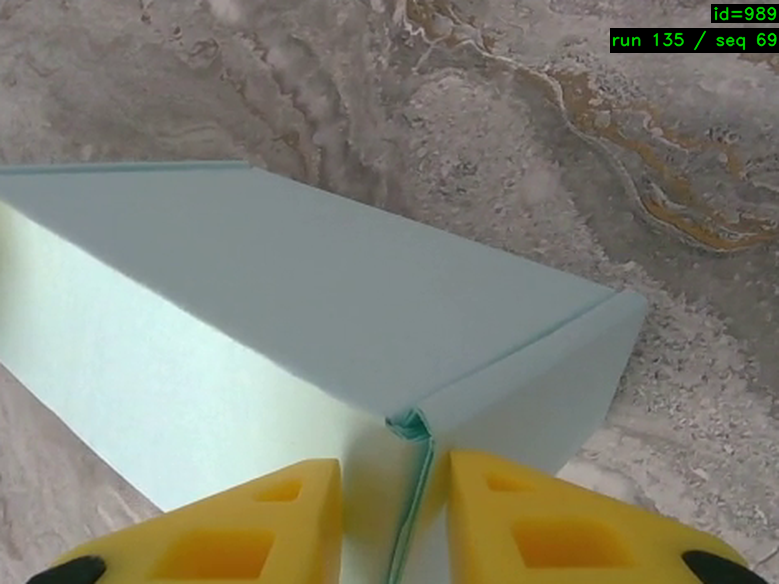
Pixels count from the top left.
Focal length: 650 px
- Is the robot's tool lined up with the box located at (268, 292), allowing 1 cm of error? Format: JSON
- {"result": false}
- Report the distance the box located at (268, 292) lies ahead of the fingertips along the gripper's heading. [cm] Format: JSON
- {"result_cm": 4.2}
